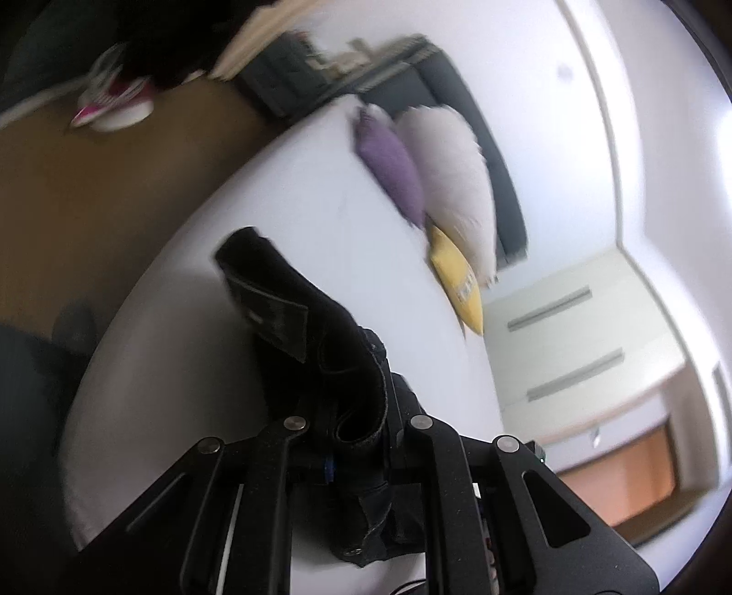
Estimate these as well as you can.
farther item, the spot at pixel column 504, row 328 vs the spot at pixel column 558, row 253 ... The spot at pixel column 504, row 328
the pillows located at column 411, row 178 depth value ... 3 ft
